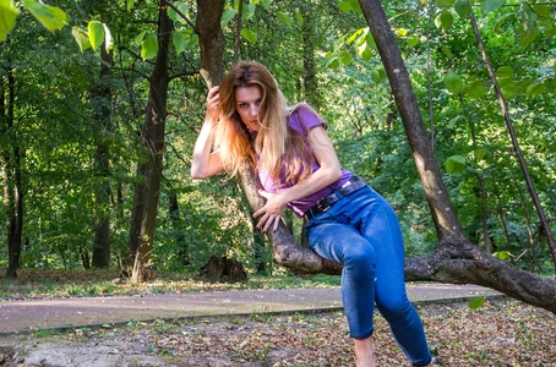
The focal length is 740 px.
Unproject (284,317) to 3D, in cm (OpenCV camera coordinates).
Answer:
(9, 182, 1001)

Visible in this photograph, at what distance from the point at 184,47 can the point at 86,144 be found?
12595 mm

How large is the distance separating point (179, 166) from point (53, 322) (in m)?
13.2

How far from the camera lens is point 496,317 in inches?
454

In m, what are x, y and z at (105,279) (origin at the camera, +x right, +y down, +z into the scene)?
(-3.91, 2.18, 16.88)

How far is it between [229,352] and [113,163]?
8.81m

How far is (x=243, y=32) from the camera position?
4126 millimetres

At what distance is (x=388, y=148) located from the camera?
68.4 feet

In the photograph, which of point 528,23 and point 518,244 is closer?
point 528,23

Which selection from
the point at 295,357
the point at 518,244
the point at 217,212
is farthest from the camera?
the point at 518,244

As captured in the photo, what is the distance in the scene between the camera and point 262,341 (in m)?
8.17

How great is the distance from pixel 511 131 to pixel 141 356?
4615 millimetres

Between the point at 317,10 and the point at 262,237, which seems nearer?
the point at 317,10

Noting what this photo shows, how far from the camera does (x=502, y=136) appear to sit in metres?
14.4

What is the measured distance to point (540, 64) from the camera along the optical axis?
46.4ft

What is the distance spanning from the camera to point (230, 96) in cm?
350

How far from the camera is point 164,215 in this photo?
22819 millimetres

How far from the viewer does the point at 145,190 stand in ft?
50.2

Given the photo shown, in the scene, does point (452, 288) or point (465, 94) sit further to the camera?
point (452, 288)

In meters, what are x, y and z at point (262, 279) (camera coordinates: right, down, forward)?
(-0.37, 2.36, 18.13)

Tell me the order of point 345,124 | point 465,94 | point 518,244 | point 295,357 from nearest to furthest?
point 465,94
point 295,357
point 518,244
point 345,124

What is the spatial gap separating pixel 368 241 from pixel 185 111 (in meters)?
12.8

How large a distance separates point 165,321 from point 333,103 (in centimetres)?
1585
